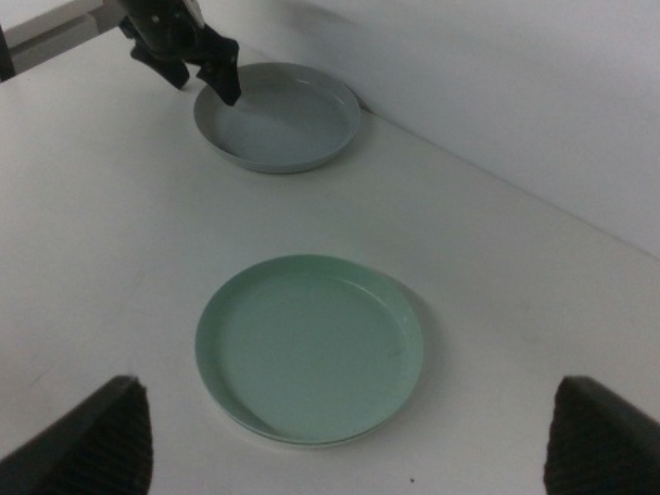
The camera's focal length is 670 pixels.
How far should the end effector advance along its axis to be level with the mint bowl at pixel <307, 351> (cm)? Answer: 38.3
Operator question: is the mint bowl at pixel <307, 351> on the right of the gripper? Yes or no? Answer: No.
